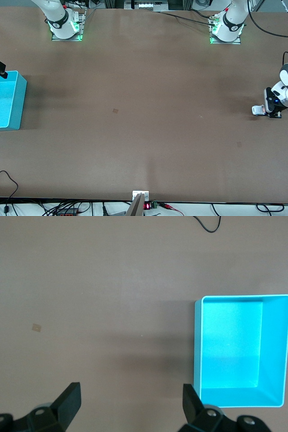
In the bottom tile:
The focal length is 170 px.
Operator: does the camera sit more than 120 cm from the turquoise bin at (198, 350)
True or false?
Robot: false
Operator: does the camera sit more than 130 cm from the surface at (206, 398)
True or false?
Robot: false
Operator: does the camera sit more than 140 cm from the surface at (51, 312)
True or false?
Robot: false
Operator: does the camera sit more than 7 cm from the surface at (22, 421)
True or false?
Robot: true
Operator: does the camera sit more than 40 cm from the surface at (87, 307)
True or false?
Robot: true
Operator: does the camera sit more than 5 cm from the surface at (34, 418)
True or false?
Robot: true
